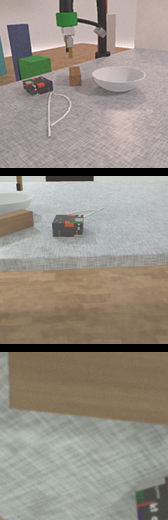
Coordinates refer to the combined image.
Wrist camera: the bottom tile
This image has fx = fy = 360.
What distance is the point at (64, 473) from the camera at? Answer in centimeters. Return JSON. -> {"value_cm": 25.9}
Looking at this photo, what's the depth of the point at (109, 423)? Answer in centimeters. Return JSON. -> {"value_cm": 22.3}
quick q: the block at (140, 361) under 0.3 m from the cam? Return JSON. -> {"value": true}
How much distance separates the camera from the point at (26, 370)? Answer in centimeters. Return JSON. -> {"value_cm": 14.7}
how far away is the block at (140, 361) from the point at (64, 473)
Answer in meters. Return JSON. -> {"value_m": 0.135}
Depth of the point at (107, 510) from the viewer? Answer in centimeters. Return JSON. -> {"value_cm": 28.9}
